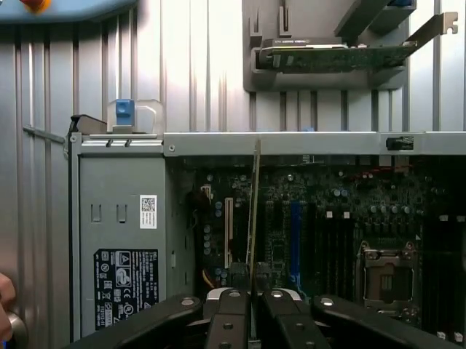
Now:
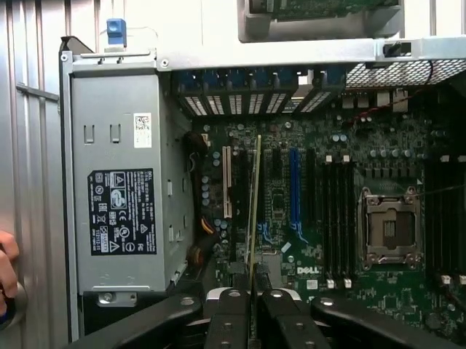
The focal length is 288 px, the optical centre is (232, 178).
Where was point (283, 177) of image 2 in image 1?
[284, 228]
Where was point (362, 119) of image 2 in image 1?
[364, 176]
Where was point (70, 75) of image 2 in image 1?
[79, 155]
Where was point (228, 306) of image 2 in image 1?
on the gripper
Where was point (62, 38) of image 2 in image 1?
[73, 117]
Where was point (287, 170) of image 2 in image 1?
[288, 222]
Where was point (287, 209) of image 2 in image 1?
[287, 259]
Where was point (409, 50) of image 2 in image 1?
[411, 144]
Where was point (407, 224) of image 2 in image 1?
[404, 279]
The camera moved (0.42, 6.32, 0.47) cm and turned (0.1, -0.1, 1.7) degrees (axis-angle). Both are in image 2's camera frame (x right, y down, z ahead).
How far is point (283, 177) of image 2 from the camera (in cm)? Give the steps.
Same point in image 1: (284, 228)
Lens distortion: small
Without the rotation = (284, 228) rotated by (-0.1, 0.1, -1.7) degrees = (286, 227)
Disparity in y = 227 - 177 = 50 px
Pixels from centre = 227 - 178 = 49 px
Depth = (focal length * move down - pixels from centre * move ahead) / disparity = (288 * 6.32 - 49 * 0.47) / 50 = (1820.16 - 23.03) / 50 = 1797.13 / 50 = 35.9 cm
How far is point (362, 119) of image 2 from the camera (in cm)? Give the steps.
Same point in image 1: (364, 176)
Lens distortion: small
Without the rotation = (364, 176) rotated by (-0.1, 0.1, -1.7) degrees = (364, 173)
Disparity in y = 173 - 119 = 54 px
Pixels from centre = 173 - 178 = -5 px
Depth = (focal length * move down - pixels from centre * move ahead) / disparity = (288 * 6.32 - (-5) * 0.47) / 54 = (1820.16 - (-2.35)) / 54 = 1822.51 / 54 = 33.8 cm
